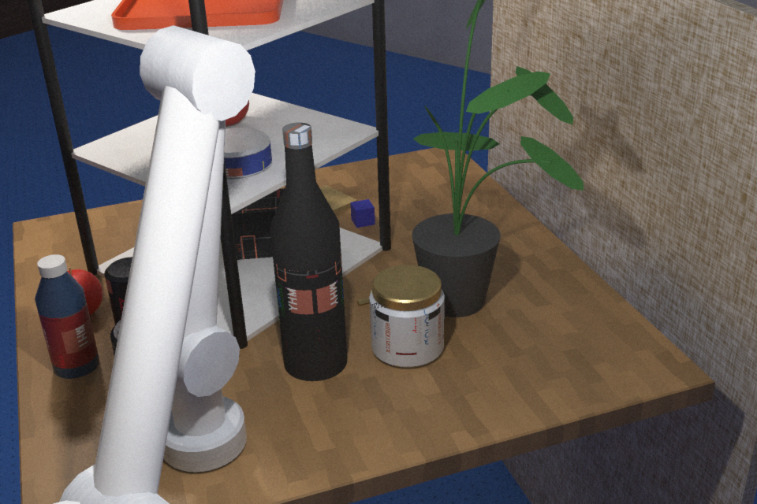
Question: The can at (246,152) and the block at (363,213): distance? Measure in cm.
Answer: 31.3 centimeters.

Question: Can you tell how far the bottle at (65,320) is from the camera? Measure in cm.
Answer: 104.8 centimeters.

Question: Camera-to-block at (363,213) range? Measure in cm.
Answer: 137.7 centimeters.

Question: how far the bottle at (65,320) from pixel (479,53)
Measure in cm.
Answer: 316.1 centimeters.

